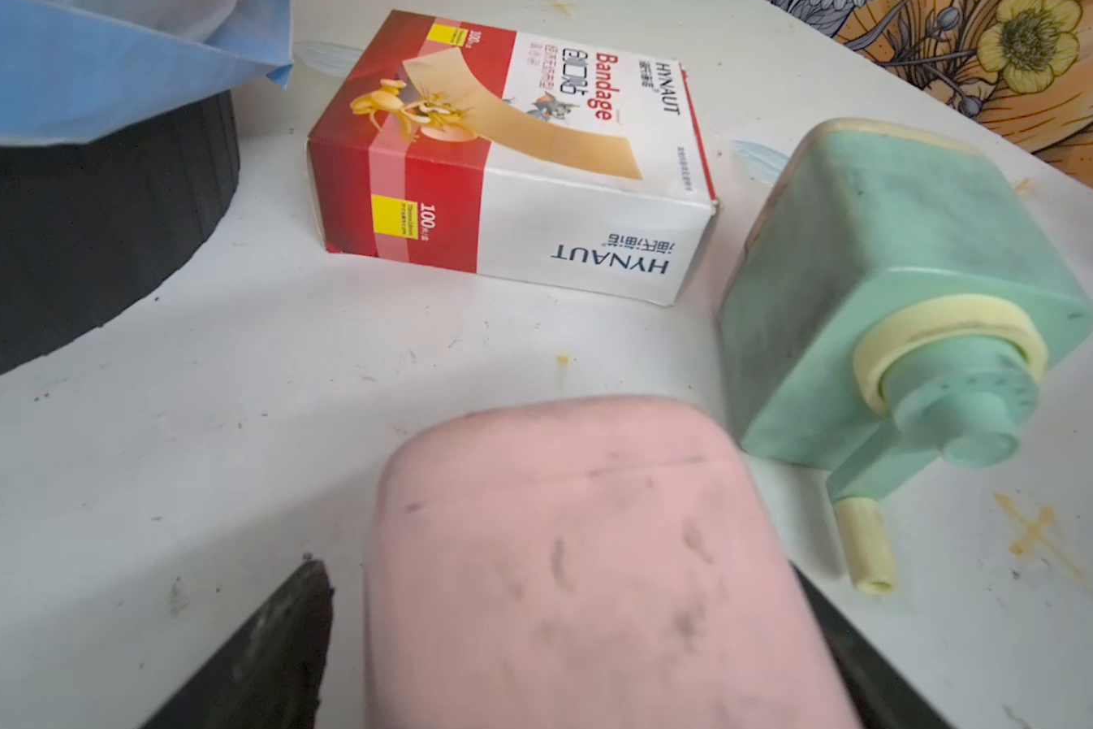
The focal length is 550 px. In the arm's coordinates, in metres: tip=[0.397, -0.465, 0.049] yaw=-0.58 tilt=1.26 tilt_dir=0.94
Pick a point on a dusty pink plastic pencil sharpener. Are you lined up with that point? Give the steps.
Dusty pink plastic pencil sharpener: at (589, 674)
Where the gripper would land if lowered vertically: (550, 593)
Error right in the image ≈ -0.002 m
Error up in the image ≈ -0.018 m
Image right, in the arm's axes = (cos(yaw), sin(yaw)) = (cos(-0.58), sin(-0.58)) = (0.836, -0.548)
Image up, in the arm's axes = (-sin(yaw), cos(yaw)) = (0.548, 0.836)
Move = error right * image right + error up * image up = -0.002 * (0.836, -0.548) + (-0.018) * (0.548, 0.836) = (-0.012, -0.014) m
New position = tip + move = (0.397, -0.465) + (-0.012, -0.014) = (0.385, -0.479) m
Distance to move = sqrt((-0.012)^2 + (-0.014)^2) = 0.018 m
Lined up (within 0.02 m)? 0.018 < 0.02, so yes
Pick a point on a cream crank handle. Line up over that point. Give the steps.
Cream crank handle: at (866, 548)
Where the gripper would land if lowered vertically: (550, 593)
Error right in the image ≈ 0.084 m
Error up in the image ≈ 0.022 m
Image right, in the arm's axes = (cos(yaw), sin(yaw)) = (cos(-0.58), sin(-0.58)) = (0.836, -0.548)
Image up, in the arm's axes = (-sin(yaw), cos(yaw)) = (0.548, 0.836)
Move = error right * image right + error up * image up = 0.084 * (0.836, -0.548) + 0.022 * (0.548, 0.836) = (0.082, -0.028) m
New position = tip + move = (0.397, -0.465) + (0.082, -0.028) = (0.479, -0.493) m
Distance to move = sqrt(0.082^2 + (-0.028)^2) = 0.087 m
Lined up to begin with (within 0.02 m)? 0.087 >= 0.02, so no
